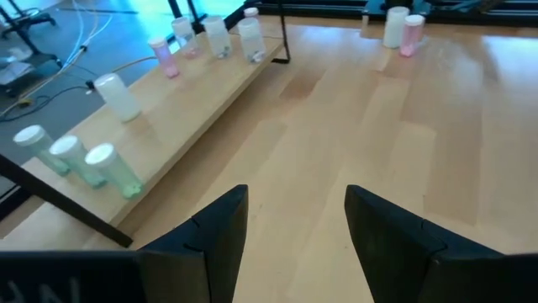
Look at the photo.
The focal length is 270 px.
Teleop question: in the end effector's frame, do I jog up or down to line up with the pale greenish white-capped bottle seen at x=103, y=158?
down
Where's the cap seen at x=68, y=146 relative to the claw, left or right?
left
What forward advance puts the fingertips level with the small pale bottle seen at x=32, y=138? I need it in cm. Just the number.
18.8
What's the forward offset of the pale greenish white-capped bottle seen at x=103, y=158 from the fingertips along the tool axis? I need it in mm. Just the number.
137
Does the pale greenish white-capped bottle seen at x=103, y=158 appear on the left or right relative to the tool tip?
left
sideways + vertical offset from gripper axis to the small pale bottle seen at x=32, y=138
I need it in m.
left 0.276, down 0.030
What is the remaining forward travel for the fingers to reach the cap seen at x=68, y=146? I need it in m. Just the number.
0.163
